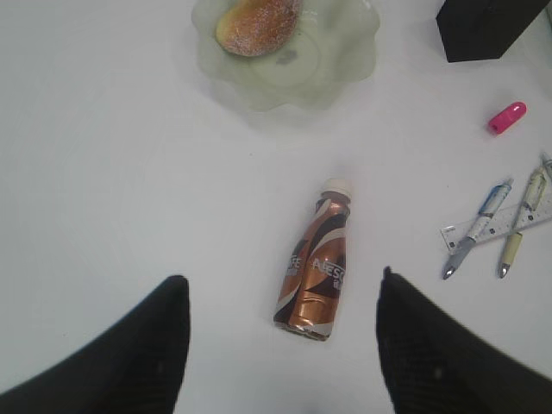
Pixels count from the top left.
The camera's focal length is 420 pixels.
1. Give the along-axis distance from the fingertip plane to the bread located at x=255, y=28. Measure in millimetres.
422mm.
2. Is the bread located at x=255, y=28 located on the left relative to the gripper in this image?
Yes.
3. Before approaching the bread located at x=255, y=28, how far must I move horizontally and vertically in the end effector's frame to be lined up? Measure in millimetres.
29mm left, 74mm up.
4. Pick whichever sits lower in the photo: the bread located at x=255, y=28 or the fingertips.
The fingertips.
